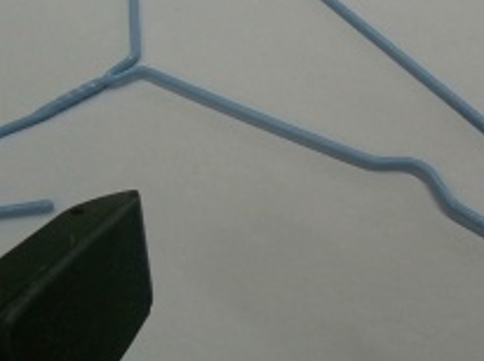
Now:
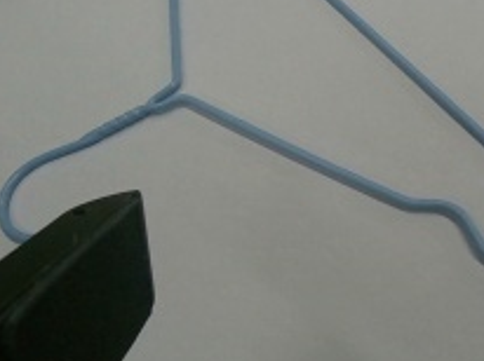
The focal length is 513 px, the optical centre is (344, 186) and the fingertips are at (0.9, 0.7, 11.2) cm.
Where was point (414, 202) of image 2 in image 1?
[379, 161]
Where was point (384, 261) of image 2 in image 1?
[349, 220]
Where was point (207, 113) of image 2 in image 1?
[168, 85]
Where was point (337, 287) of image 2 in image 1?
[301, 248]
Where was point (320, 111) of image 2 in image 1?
[284, 78]
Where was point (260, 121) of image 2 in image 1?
[222, 90]
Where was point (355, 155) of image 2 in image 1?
[320, 119]
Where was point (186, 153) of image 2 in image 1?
[145, 123]
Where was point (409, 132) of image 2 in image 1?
[374, 95]
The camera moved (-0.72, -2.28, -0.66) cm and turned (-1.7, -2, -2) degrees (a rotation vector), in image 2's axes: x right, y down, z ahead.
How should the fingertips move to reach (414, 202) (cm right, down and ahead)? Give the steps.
In image 1: (379, 161)
Lens distortion: small
With the camera's turn undone = (379, 161) rotated by (1.7, 2, 2) degrees = (398, 147)
Shift in y = 147 − 202 = -55 px
Pixels from centre = 147 − 186 = -39 px
Depth = (focal length × move down − pixels from centre × move ahead) ÷ shift = (513 × (-2.28) − (-39) × (-0.66)) ÷ (-55) = (-1169.64 − 25.74) ÷ (-55) = -1195.38 ÷ (-55) = 21.7 cm
Right of the camera = (x − centre x) × depth ÷ focal length = (414 − 344) × 21.7 ÷ 513 = 3.0 cm
Down from the camera = (y − centre y) × depth ÷ focal length = (202 − 186) × 21.7 ÷ 513 = 0.7 cm
Offset = (right, down, depth) − fingertips = (3.0, 0.7, 21.7) − (0.9, 0.7, 11.2) = (2.1, 0.0, 10.5) cm
Between the fingers? no
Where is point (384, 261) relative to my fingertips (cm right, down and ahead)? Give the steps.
In image 1: (349, 220)
Lens distortion: small
With the camera's turn undone = (349, 220) rotated by (1.7, 2, 2) degrees = (366, 205)
Shift in y = 205 − 261 = -56 px
Pixels from centre = 205 − 186 = 19 px
Depth = (focal length × move down − pixels from centre × move ahead) ÷ shift = (513 × (-2.28) − 19 × (-0.66)) ÷ (-56) = (-1169.64 − (-12.54)) ÷ (-56) = -1157.1 ÷ (-56) = 20.7 cm
Right of the camera = (x − centre x) × depth ÷ focal length = (384 − 344) × 20.7 ÷ 513 = 1.6 cm
Down from the camera = (y − centre y) × depth ÷ focal length = (261 − 186) × 20.7 ÷ 513 = 3.0 cm
Offset = (right, down, depth) − fingertips = (1.6, 3.0, 20.7) − (0.9, 0.7, 11.2) = (0.7, 2.3, 9.5) cm
Between the fingers? no
